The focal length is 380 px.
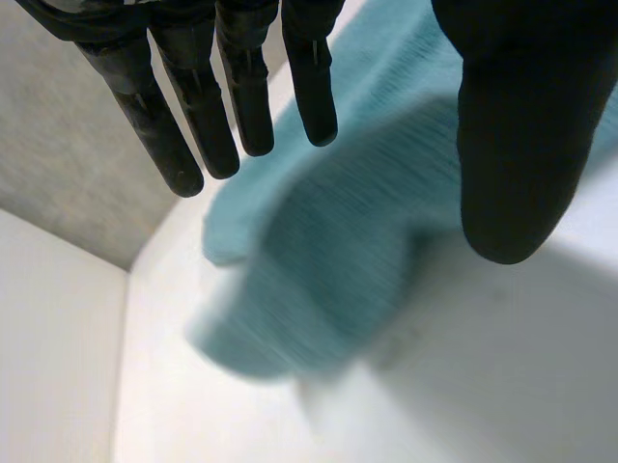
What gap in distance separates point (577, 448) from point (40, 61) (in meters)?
0.70

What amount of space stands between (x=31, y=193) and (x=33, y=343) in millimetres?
305

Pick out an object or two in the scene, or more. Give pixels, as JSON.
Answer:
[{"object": "towel", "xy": [338, 261]}]

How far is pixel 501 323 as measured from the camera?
5.58 inches

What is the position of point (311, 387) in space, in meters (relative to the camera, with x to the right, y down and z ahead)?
(0.001, 0.079, 0.195)

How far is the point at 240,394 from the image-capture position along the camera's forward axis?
0.24 metres

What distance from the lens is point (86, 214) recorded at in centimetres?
63.2

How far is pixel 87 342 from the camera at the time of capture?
17.65 inches

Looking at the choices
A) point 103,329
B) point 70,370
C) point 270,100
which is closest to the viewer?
point 70,370

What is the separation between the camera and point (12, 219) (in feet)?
1.86

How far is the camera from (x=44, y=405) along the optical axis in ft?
1.14

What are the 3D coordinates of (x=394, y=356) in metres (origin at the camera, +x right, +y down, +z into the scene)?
(0.038, 0.054, 0.168)

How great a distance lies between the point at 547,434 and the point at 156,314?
410 millimetres

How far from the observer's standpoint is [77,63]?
55.4 centimetres

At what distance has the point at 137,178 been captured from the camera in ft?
2.10

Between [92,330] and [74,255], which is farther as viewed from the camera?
[74,255]

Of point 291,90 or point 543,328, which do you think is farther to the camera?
point 291,90

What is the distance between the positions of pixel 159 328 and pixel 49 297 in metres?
0.18
